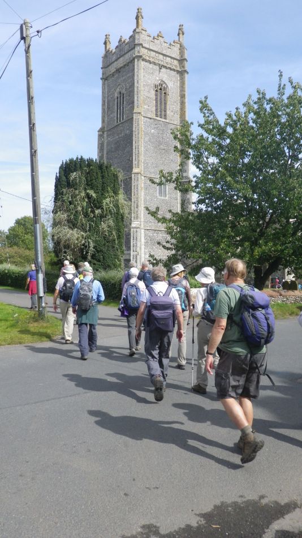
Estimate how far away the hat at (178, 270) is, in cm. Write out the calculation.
Opposite edges: (170, 275), (184, 267)
True size ≈ 26.5 cm
Size in the image = √((184 - 170)² + (275 - 267)²) = 16 px
Focal length ≈ 400 px
Depth = focal length · true size / size in the image = 400 · 26.5 / 16 = 662.5 cm
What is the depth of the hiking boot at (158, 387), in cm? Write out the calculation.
Opposite edges: (157, 375), (159, 402)
True size ≈ 32.7 cm
Size in the image = √((159 - 157)² + (402 - 375)²) = 27 px
Depth = focal length · true size / size in the image = 400 · 32.7 / 27 = 484.4 cm
